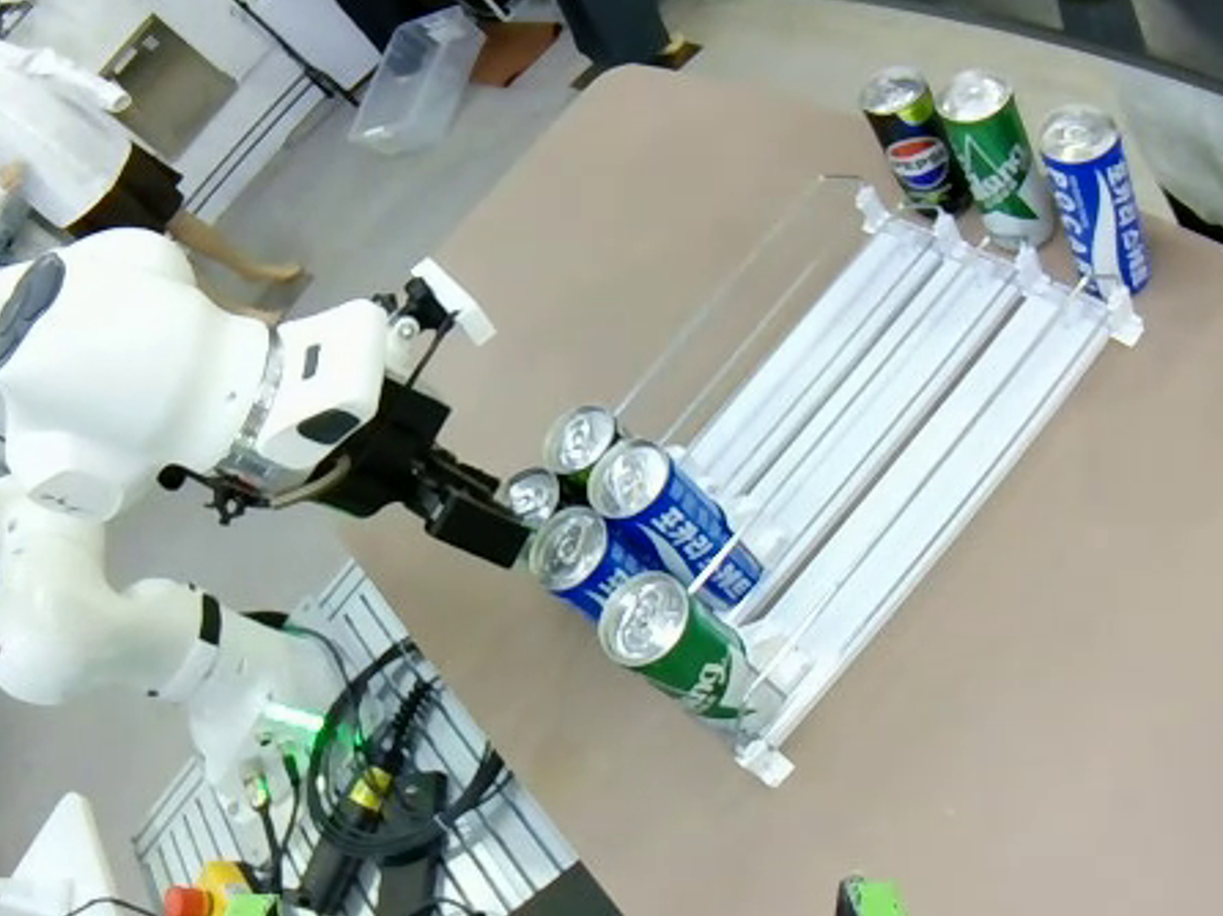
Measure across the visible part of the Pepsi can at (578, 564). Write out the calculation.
Physical size ≈ 4.7 cm
Opposite edges: (553, 590), (613, 530)
Apparent size = √((613 − 553)² + (590 − 530)²) = 85 px
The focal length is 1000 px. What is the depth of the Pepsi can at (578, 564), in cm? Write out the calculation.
Depth = focal length × physical size / apparent size = 1000 × 4.7 / 85 = 55.3 cm
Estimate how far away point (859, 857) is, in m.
0.537
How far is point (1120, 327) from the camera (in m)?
0.560
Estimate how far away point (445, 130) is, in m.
3.109
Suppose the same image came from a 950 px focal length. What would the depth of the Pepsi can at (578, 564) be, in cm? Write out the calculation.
Depth = focal length × physical size / apparent size = 950 × 4.7 / 85 = 52.5 cm
